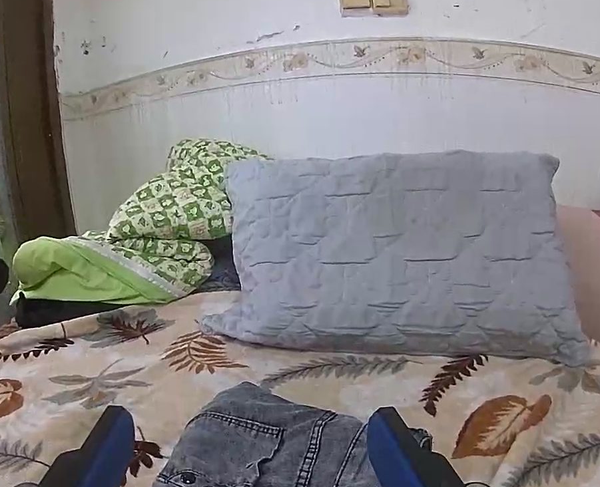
Q1. The spot at (233,196) is how far from the spot at (380,11) (inches)? Roughly is fine.
A1. roughly 24 inches

Q2. is there a grey quilted pillow here
True or false?
A2. true

Q3. Is there a leaf-print bedspread in view? True or false?
A3. true

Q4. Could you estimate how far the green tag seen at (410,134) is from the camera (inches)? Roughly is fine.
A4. not visible

Q5. depth of the spot at (513,65)
Report lengths in inches. Roughly is fine.
A5. roughly 33 inches

Q6. Give a pixel on a green checked quilt, and its distance along the optical axis in inches.
A6. (167,231), 31 inches

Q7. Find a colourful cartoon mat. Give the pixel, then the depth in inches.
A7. no colourful cartoon mat in view

